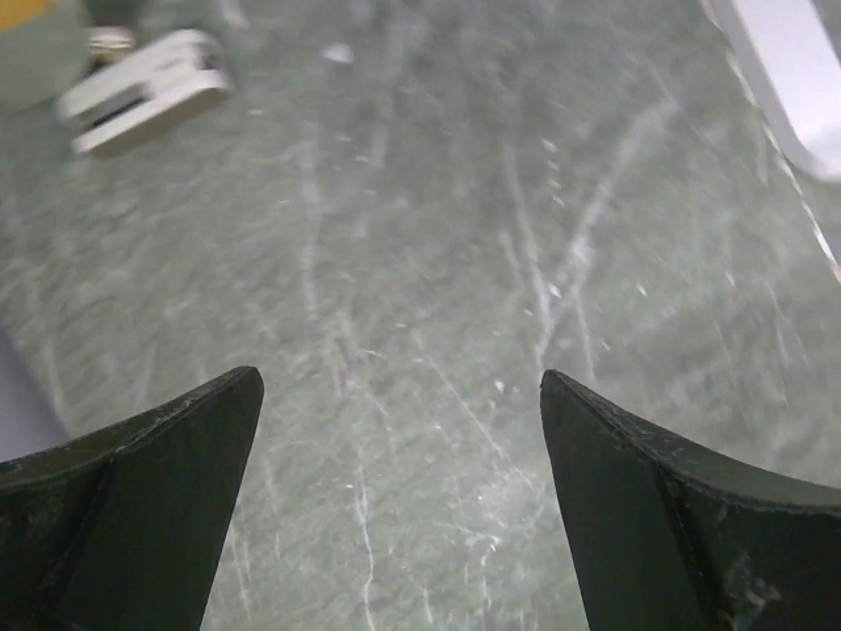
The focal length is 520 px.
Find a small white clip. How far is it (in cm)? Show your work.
Location: (167, 82)
Edge pixels: (79, 128), (221, 54)
Size in pixels = √((221 − 79)² + (128 − 54)²) = 160 px
Actual size ≈ 9.9 cm
Distance from the camera = focal length × actual size / size in pixels = 520 × 9.9 / 160 = 32.2 cm
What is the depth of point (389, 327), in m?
0.328
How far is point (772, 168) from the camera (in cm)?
27.2
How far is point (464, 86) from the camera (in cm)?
29.4
